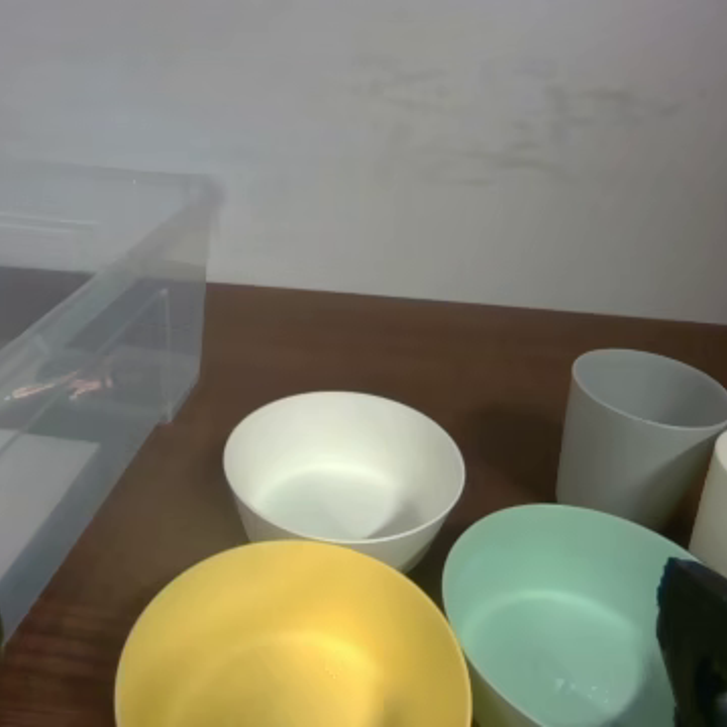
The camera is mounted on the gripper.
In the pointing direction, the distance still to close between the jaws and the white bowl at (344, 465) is 0.249 m.
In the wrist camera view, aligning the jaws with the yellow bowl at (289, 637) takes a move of 0.011 m to the left and 0.152 m down.
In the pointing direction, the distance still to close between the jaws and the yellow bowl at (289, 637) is 0.133 m.
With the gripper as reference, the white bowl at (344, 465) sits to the right.
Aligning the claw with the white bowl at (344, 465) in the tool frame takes 0.016 m to the right and 0.142 m down.
